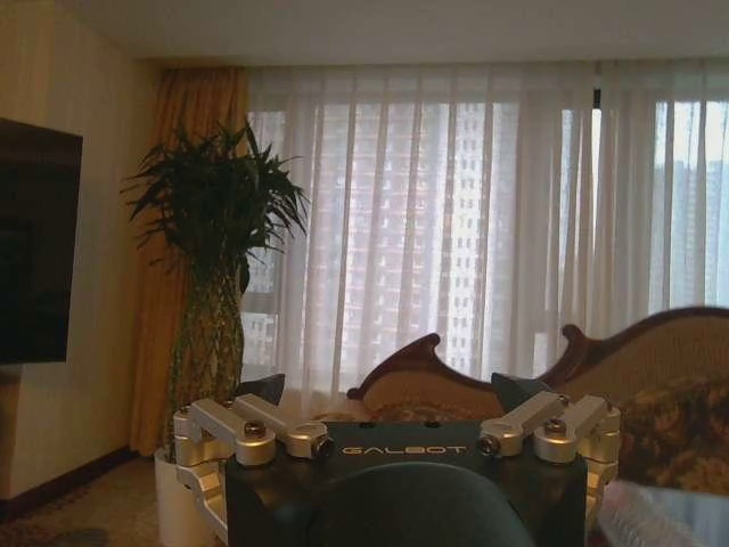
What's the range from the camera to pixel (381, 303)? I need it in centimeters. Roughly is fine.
244 centimeters

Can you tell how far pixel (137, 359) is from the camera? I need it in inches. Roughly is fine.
98 inches

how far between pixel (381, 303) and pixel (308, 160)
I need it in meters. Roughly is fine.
0.91 meters

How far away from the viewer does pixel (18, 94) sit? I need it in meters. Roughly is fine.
1.85 meters

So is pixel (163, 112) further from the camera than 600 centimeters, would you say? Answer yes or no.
No

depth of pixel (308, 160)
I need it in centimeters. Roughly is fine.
255 centimeters

